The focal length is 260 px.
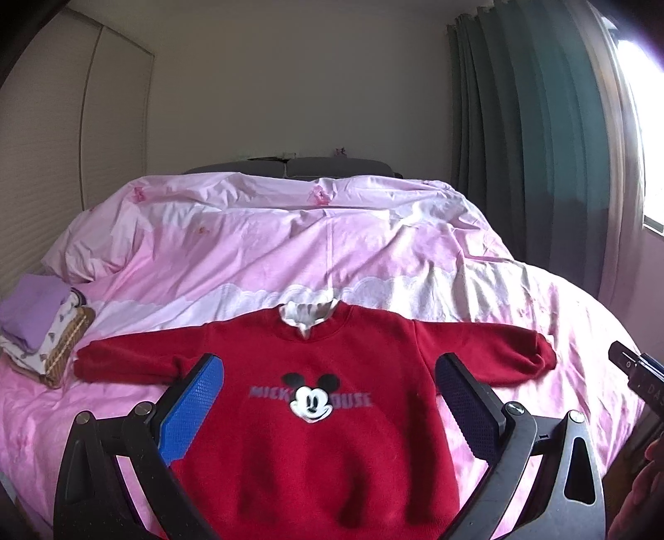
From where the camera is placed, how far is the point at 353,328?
16.70 inches

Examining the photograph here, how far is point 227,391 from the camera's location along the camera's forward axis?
315 millimetres

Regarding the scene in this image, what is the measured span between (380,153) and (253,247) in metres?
2.074

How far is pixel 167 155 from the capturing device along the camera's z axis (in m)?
1.876

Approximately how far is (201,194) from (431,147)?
2385 mm

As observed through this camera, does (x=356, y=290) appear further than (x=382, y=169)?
No

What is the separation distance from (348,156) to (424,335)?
2.174 meters

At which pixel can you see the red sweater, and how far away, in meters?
(315,436), 0.267 meters

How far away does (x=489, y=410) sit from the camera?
2.48 inches

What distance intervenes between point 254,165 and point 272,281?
5.316 feet

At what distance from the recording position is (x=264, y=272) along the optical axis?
540 mm

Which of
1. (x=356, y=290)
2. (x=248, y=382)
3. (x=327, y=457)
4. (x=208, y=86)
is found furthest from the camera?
(x=208, y=86)

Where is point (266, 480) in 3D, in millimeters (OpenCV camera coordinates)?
(-64, 208, 200)

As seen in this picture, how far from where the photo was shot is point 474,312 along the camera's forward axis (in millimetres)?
446

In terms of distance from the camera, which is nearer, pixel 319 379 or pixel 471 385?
pixel 471 385

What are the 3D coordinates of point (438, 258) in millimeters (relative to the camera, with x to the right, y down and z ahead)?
(253, -53, 550)

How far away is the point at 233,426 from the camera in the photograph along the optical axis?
265mm

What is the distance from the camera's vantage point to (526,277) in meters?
0.470
